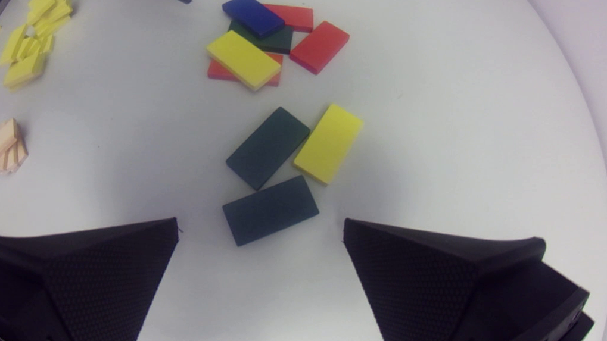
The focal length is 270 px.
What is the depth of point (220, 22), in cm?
17.2
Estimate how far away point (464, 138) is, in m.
0.146
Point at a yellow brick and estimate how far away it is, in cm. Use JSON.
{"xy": [328, 142], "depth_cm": 13.7}
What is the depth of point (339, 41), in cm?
16.1
